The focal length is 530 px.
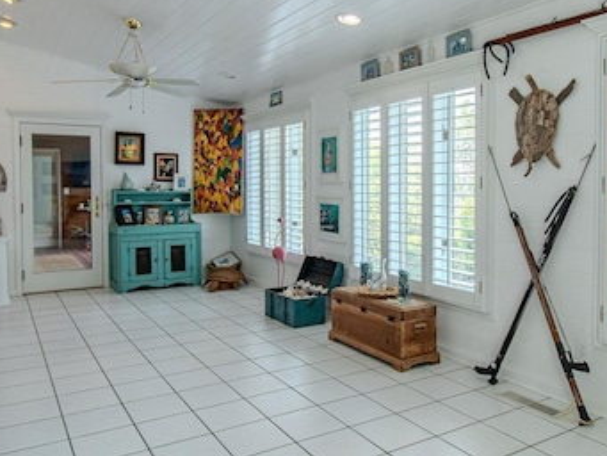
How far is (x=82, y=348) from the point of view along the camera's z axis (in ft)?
15.1

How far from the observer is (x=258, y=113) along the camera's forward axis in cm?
685

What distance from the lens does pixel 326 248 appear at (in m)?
5.69

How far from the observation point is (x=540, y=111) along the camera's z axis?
3338mm

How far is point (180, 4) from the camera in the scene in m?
3.99

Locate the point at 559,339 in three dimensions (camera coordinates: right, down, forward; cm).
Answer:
(157, 67, 324)

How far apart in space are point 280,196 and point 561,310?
3872mm

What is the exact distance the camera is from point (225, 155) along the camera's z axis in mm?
7395

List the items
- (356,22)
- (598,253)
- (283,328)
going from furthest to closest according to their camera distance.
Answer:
(283,328) → (356,22) → (598,253)

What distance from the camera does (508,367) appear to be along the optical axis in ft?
12.2

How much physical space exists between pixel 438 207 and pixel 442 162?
352 millimetres

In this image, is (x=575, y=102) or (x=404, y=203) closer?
(x=575, y=102)

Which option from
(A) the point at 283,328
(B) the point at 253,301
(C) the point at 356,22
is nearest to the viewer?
(C) the point at 356,22

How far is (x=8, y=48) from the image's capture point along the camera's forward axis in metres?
6.32

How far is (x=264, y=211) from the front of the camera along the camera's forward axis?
6920mm

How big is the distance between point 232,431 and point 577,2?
10.7ft

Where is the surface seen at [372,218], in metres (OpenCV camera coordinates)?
(0.65, -0.10, 4.91)

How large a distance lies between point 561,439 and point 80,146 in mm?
6272

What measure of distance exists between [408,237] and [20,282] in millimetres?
4976

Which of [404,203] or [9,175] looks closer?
[404,203]

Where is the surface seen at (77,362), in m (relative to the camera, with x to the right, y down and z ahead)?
(-1.77, 1.04, 4.24)

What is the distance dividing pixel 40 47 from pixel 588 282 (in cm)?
634
